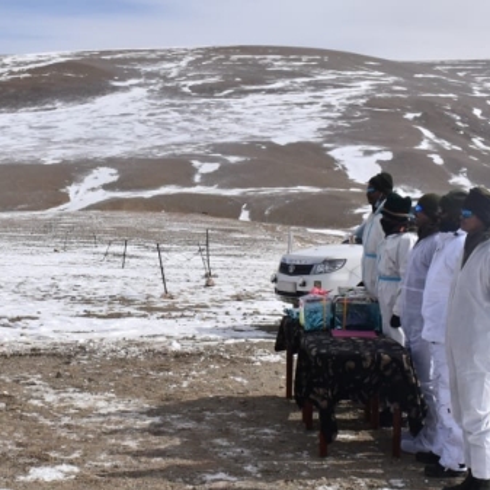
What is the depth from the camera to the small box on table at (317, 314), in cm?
819.5
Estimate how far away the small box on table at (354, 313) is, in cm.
814.1
